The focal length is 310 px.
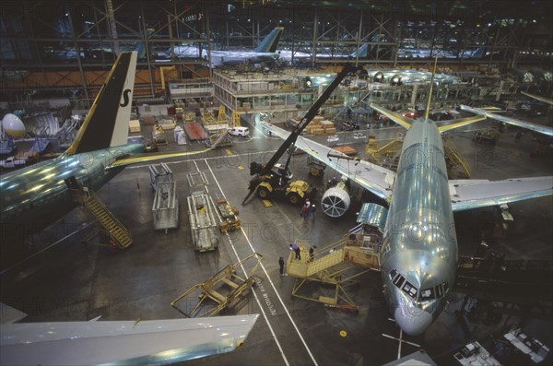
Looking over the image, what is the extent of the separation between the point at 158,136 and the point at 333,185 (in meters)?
28.3

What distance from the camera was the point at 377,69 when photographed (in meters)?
69.3

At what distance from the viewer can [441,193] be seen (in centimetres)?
1891

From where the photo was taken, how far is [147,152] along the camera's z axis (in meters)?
43.5

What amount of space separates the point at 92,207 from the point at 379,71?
6107cm

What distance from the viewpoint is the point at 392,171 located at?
3400cm

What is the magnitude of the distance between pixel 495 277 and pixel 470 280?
1088mm

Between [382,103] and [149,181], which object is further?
[382,103]

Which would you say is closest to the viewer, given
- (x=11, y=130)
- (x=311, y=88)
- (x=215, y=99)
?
(x=11, y=130)

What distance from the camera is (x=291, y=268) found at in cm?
2083

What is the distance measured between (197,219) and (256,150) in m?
22.0

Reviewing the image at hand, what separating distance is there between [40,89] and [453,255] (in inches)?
2963

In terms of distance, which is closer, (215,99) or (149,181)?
(149,181)

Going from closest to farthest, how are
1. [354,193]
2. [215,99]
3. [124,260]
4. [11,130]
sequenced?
1. [124,260]
2. [354,193]
3. [11,130]
4. [215,99]

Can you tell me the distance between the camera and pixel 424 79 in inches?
2527

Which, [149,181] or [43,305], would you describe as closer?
[43,305]

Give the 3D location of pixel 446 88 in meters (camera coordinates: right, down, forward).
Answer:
(35.55, -19.66, 65.44)

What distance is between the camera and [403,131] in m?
57.9

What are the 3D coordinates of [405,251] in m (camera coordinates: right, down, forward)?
(6.21, 3.27, 15.02)

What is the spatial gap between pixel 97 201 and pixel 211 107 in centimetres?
4512

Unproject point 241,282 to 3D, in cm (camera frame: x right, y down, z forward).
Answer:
(-250, 701, 2203)

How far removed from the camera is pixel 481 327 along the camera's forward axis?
1870 cm

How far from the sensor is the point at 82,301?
20.2m
